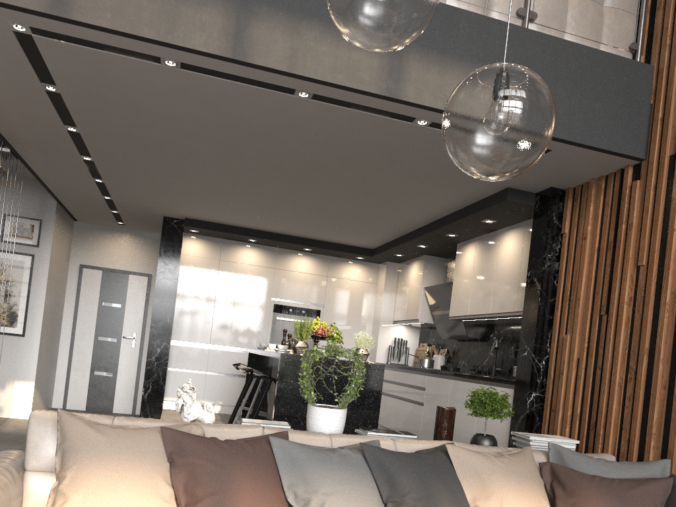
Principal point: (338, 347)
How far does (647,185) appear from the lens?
3.61m

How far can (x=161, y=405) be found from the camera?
7.14 meters

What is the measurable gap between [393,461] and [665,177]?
2522 millimetres

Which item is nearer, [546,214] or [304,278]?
[546,214]

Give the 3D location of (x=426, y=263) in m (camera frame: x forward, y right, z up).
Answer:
(7.15, 1.09, 1.05)

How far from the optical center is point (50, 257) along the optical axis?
6989mm

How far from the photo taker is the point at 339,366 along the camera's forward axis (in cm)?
481

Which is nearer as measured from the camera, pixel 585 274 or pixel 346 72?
pixel 346 72

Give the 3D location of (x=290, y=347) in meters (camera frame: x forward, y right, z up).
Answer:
(6.61, -0.54, 0.00)

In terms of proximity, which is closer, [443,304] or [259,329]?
[443,304]

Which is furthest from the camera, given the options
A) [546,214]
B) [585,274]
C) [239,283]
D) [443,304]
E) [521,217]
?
[239,283]

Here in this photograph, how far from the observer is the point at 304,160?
4.45 m

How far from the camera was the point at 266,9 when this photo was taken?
119 inches

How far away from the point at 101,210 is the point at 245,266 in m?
1.89

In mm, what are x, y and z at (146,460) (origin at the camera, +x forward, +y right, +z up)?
(2224, -738, -434)

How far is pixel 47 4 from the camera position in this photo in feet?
9.03

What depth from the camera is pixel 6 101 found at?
155 inches

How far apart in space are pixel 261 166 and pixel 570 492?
11.2 ft

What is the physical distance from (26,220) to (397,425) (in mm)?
5053

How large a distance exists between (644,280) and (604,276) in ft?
1.24

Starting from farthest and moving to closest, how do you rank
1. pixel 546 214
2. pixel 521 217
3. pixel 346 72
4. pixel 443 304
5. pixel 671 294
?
1. pixel 443 304
2. pixel 521 217
3. pixel 546 214
4. pixel 671 294
5. pixel 346 72

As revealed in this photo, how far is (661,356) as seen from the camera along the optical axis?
336 centimetres

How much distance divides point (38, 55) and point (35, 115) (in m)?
1.06
